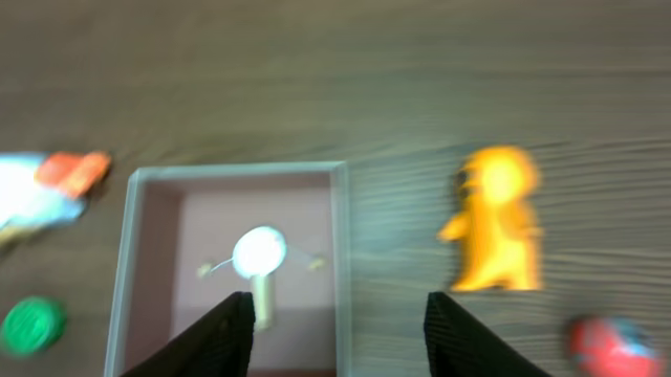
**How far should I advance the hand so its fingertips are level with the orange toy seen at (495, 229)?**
Roughly 0.189m.

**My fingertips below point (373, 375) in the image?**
Nope.

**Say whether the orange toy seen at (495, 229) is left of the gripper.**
Nope.

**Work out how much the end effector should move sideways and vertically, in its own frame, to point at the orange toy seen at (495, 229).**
Right by 0.144m, then down by 0.089m.

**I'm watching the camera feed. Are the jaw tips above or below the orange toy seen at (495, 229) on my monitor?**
Below.

